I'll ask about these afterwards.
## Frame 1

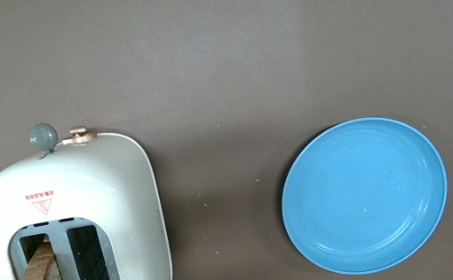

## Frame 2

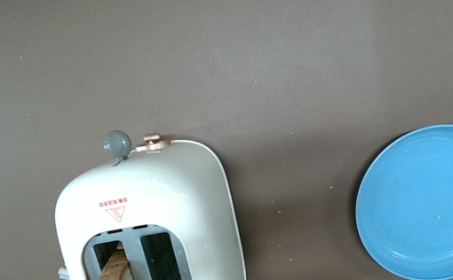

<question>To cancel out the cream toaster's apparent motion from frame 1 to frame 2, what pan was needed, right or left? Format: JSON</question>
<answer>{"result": "right"}</answer>
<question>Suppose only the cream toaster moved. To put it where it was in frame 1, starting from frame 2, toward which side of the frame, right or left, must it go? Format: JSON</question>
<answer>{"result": "left"}</answer>
